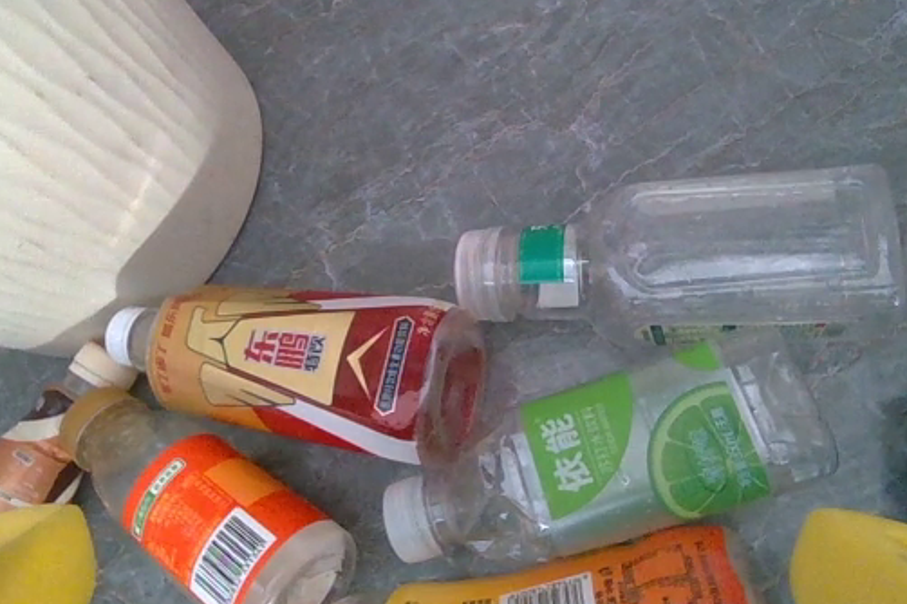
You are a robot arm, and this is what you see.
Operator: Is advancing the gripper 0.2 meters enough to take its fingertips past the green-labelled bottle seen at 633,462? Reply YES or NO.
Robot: YES
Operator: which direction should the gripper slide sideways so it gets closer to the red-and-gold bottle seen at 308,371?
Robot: left
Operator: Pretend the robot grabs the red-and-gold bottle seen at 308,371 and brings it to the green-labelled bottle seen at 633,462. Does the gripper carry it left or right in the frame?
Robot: right
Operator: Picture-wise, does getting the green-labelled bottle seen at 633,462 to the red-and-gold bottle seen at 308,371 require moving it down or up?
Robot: up
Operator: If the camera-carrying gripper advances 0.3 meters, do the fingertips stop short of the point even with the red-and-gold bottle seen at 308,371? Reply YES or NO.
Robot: NO
